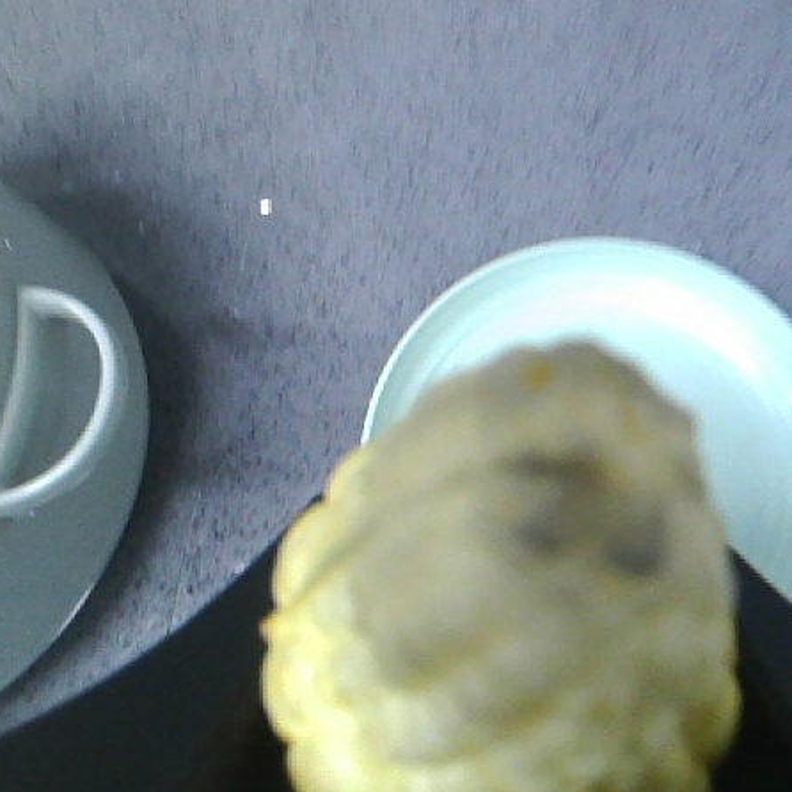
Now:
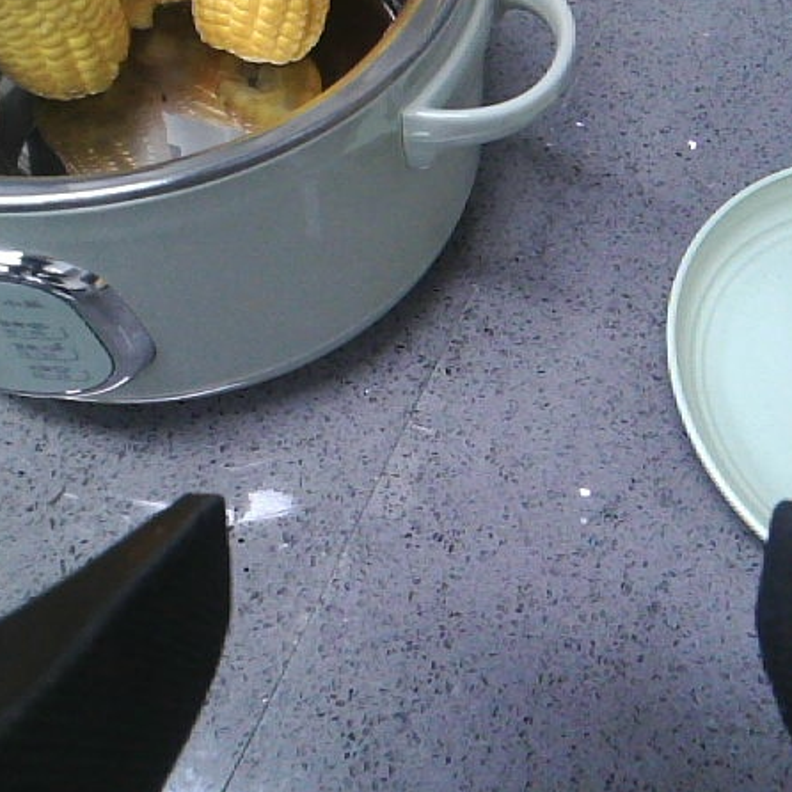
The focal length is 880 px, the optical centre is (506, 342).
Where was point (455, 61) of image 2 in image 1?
[10, 424]
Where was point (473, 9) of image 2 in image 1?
[14, 361]
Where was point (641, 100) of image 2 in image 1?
[316, 232]
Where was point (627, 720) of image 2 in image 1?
out of view
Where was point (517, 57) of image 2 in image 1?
[187, 224]
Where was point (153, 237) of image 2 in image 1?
out of view
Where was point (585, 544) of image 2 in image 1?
hidden
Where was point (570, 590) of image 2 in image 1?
hidden
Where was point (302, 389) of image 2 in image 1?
[59, 658]
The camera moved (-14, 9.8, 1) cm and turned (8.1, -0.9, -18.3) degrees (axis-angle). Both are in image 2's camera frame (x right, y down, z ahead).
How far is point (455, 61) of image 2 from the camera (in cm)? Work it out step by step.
Same point in image 1: (10, 424)
Lens distortion: small
Corrected for the turn = (10, 424) rotated by (-8.1, 0.9, 18.3) degrees = (3, 389)
Shift in x = 3 - 455 = -452 px
Pixels from centre = 3 - 506 = -503 px
Depth = (focal length * move right - pixels from centre * move ahead) / shift = (880 * (-14) - (-503) * 1) / (-452) = (-12320 - (-503)) / (-452) = -11817 / (-452) = 26.1 cm
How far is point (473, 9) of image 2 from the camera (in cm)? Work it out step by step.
Same point in image 1: (14, 361)
Lens distortion: small
Corrected for the turn = (14, 361) rotated by (-8.1, 0.9, 18.3) degrees = (31, 331)
Shift in x = 31 - 473 = -442 px
Pixels from centre = 31 - 506 = -475 px
Depth = (focal length * move right - pixels from centre * move ahead) / shift = (880 * (-14) - (-475) * 1) / (-442) = (-12320 - (-475)) / (-442) = -11845 / (-442) = 26.8 cm
